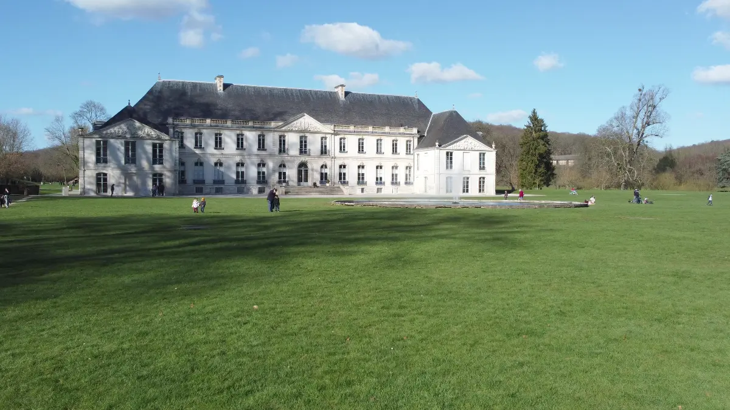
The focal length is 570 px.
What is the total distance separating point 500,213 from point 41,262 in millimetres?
19801

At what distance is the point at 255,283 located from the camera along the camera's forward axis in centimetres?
945

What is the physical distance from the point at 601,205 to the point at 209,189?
33.9 m

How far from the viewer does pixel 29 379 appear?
527cm

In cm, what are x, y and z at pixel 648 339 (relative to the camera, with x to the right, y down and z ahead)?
(331, 158, 671)

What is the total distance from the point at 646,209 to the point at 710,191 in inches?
1427

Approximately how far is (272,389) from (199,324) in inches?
88.9

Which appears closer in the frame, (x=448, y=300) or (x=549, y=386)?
(x=549, y=386)

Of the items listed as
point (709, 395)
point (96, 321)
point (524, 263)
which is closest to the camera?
point (709, 395)

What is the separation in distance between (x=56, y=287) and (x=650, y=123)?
71212 mm

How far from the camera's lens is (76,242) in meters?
14.2

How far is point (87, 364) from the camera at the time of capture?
5695mm

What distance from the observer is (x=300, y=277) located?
32.9 ft

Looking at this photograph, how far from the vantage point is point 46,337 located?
6.47m

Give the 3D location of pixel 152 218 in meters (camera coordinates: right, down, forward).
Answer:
(-7.99, 0.53, 21.53)

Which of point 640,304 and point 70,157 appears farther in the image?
point 70,157

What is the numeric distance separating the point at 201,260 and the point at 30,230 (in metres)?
8.41

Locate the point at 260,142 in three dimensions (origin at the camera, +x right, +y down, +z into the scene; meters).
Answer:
(-10.03, -5.99, 54.78)

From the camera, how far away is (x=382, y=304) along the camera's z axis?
8.16m

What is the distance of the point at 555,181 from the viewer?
7625cm

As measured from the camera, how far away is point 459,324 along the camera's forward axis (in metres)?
7.20

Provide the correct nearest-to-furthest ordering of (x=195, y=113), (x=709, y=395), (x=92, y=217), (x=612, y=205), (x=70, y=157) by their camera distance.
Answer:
(x=709, y=395)
(x=92, y=217)
(x=612, y=205)
(x=195, y=113)
(x=70, y=157)

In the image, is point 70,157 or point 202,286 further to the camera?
point 70,157
